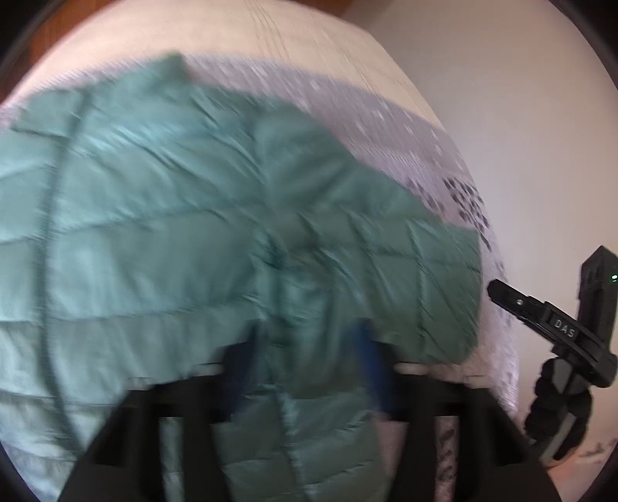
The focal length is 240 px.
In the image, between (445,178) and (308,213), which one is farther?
(445,178)

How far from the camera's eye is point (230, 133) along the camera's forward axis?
152 millimetres

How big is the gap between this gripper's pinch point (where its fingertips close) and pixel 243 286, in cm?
4.5

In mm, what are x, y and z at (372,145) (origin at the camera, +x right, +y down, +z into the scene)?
(81, -151, 270)

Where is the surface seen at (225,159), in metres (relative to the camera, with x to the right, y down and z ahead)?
(-0.059, -0.074, 0.149)

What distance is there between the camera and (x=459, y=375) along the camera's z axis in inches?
9.40

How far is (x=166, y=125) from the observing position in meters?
0.128

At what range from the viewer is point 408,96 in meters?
0.436

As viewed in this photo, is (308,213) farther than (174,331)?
Yes

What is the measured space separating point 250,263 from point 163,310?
0.061 metres

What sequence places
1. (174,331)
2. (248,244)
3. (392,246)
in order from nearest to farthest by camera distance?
(174,331)
(248,244)
(392,246)

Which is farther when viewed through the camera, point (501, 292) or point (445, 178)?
point (445, 178)

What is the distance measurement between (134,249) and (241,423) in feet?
0.390

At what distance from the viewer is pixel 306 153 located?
0.574ft

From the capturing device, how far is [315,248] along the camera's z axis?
171 mm

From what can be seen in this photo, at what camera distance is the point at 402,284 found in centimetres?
18.7

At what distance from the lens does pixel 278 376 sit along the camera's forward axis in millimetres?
130

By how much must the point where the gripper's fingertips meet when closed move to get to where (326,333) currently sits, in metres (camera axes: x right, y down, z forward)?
(0.012, 0.012, 0.024)

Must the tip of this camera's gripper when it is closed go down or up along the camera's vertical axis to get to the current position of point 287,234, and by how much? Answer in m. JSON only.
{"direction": "up", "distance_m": 0.055}

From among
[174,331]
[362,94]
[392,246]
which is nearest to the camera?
[174,331]

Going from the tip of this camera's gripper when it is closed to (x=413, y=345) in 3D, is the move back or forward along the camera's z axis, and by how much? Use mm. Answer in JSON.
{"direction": "forward", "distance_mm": 49}

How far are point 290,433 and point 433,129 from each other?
1.939 feet

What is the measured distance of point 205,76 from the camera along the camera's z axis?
18.7 centimetres

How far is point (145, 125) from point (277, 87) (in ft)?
0.580

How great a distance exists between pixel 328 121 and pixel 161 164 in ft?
0.658

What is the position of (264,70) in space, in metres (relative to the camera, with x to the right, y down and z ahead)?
(-0.060, -0.253, 0.230)

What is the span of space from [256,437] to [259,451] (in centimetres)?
1.1
